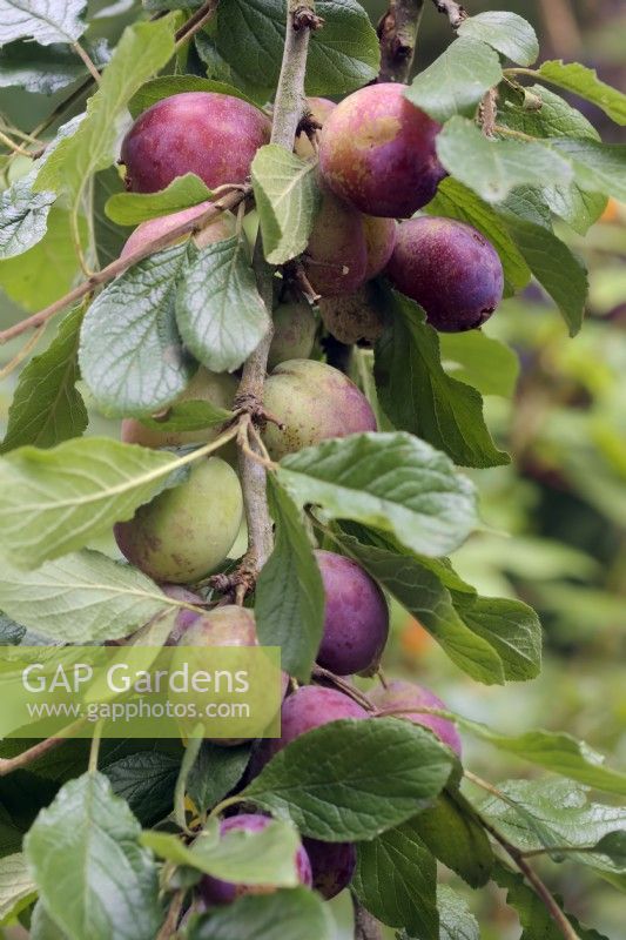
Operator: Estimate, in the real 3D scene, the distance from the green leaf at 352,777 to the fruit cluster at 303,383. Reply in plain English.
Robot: Straight-line distance, the green leaf at 352,777 to the fruit cluster at 303,383: 5.2 inches.
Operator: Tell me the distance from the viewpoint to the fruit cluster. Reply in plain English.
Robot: Seen from the camera, the fruit cluster lies at a depth of 22.9 inches.
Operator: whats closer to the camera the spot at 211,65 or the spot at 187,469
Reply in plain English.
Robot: Between the spot at 211,65 and the spot at 187,469, the one closer to the camera is the spot at 187,469.
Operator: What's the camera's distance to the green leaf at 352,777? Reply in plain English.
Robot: The camera's distance to the green leaf at 352,777 comes out to 20.5 inches.
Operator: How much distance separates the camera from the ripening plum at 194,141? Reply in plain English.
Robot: The photo places the ripening plum at 194,141 at a depth of 23.1 inches.
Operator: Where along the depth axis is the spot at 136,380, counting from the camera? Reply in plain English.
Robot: The camera is separated from the spot at 136,380 by 21.5 inches.
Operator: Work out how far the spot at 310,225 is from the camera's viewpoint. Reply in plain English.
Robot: The spot at 310,225 lies at roughly 22.5 inches from the camera.
